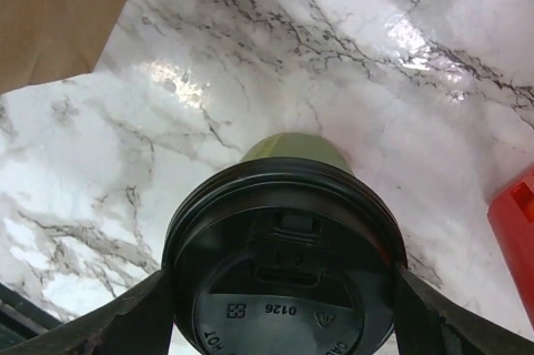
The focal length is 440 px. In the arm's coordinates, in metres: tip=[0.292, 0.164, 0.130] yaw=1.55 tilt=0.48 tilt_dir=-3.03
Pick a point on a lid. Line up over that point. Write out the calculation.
Lid: at (283, 249)
Where the gripper would land: (284, 278)
Error right in the picture ≈ 0.002 m
Error up in the picture ≈ 0.016 m
Picture right, in the arm's axes = (cos(yaw), sin(yaw)) = (cos(1.55), sin(1.55)) = (0.021, 1.000)
Picture up, in the arm's axes = (-sin(yaw), cos(yaw)) = (-1.000, 0.021)
Move = error right · picture right + error up · picture up = 0.002 · (0.021, 1.000) + 0.016 · (-1.000, 0.021) = (-0.016, 0.002) m
Target = tip + move = (0.292, 0.164) + (-0.016, 0.002) = (0.276, 0.166) m
Distance to move = √((-0.016)² + 0.002²) = 0.016 m
Lined up already (within 0.02 m)? 0.016 < 0.02, so yes
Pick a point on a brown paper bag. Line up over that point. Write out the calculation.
Brown paper bag: at (31, 16)
Where the gripper would land: (284, 278)
Error right in the picture ≈ -0.102 m
Error up in the picture ≈ 0.086 m
Picture right, in the arm's axes = (cos(yaw), sin(yaw)) = (cos(1.55), sin(1.55)) = (0.021, 1.000)
Picture up, in the arm's axes = (-sin(yaw), cos(yaw)) = (-1.000, 0.021)
Move = error right · picture right + error up · picture up = -0.102 · (0.021, 1.000) + 0.086 · (-1.000, 0.021) = (-0.088, -0.100) m
Target = tip + move = (0.292, 0.164) + (-0.088, -0.100) = (0.204, 0.064) m
Distance to move = √((-0.088)² + (-0.100)²) = 0.133 m
Lined up already (within 0.02 m)? 0.133 ≥ 0.02, so no
